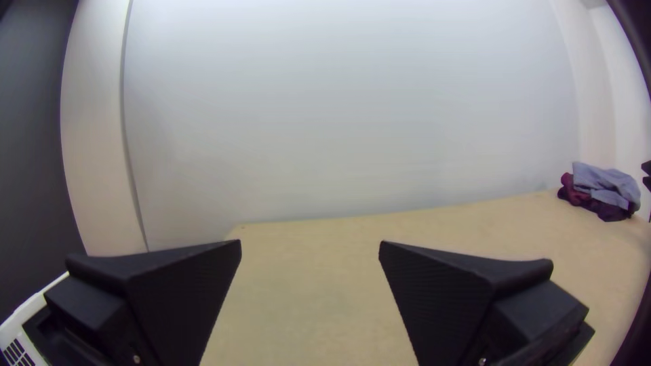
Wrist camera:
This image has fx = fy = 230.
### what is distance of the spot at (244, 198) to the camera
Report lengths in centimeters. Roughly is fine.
59 cm.

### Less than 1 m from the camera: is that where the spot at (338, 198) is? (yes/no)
Yes.

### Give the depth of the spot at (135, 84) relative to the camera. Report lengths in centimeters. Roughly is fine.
54 cm.

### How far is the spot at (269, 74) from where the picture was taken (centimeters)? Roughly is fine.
52 cm.

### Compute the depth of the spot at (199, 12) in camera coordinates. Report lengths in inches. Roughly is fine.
19 in.

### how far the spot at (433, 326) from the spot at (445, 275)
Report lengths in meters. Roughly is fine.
0.02 m.

